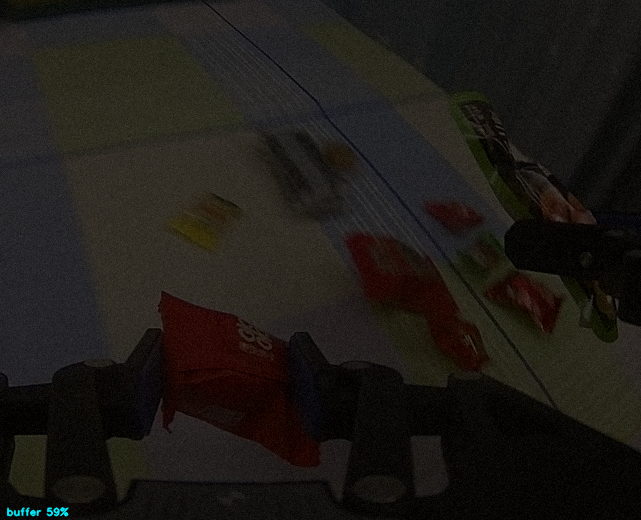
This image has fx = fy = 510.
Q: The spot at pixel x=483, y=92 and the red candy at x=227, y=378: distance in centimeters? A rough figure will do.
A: Roughly 114 centimetres.
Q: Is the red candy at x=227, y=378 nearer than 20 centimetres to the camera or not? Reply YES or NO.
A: YES
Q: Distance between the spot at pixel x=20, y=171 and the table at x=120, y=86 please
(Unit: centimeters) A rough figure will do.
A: Around 13 centimetres, point to point.
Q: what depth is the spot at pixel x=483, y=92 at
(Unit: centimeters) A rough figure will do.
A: The spot at pixel x=483, y=92 sits about 111 centimetres away.
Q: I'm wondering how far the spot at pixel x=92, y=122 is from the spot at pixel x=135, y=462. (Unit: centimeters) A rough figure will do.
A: It comes to 26 centimetres.
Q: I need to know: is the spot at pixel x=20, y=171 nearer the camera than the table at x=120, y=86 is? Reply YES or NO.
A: YES
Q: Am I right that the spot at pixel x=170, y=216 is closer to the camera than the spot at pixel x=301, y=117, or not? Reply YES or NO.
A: YES
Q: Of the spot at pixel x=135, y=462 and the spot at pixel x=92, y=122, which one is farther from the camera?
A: The farther one is the spot at pixel x=92, y=122.
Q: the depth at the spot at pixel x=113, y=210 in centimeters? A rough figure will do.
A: It's 30 centimetres away.
